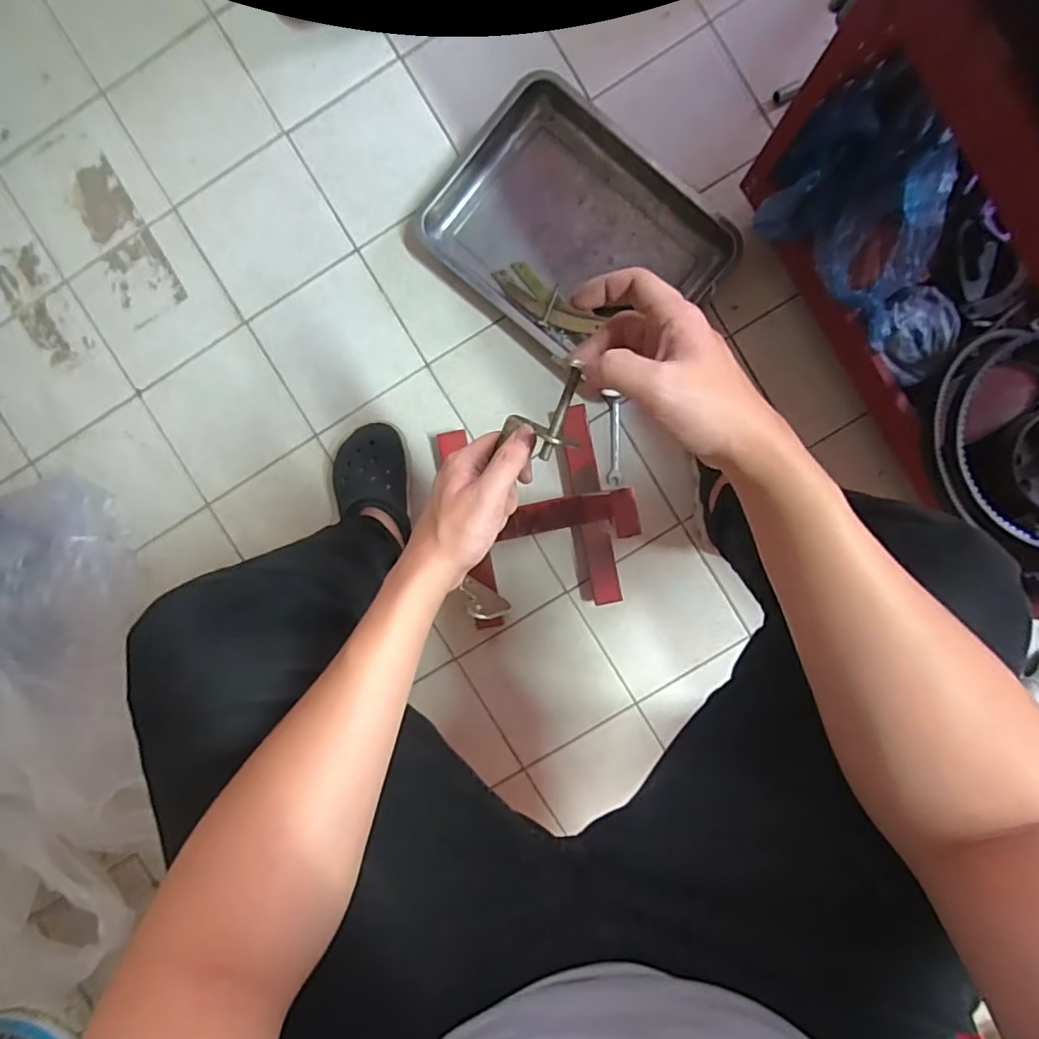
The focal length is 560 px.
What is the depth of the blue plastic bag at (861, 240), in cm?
65.9
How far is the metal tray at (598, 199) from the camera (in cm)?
78.3
